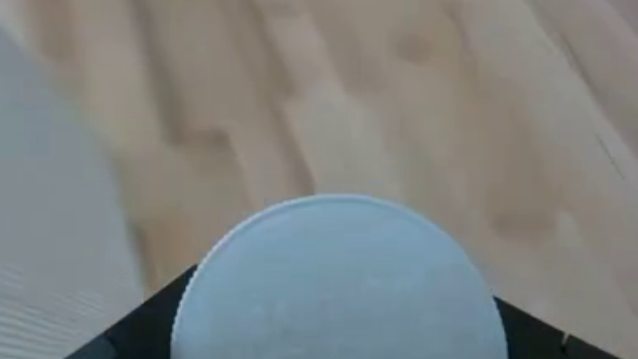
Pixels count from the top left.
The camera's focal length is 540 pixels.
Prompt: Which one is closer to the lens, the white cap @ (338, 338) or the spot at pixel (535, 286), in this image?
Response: the white cap @ (338, 338)

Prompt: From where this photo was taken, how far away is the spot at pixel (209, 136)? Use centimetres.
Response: 44.3 cm

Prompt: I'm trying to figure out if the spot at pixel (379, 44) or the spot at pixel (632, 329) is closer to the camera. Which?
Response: the spot at pixel (632, 329)

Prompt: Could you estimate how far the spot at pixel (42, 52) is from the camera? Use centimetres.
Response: 53.0 cm

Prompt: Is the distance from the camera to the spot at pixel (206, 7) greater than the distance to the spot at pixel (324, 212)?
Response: yes

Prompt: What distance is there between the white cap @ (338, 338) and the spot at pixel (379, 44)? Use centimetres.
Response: 40.5 cm

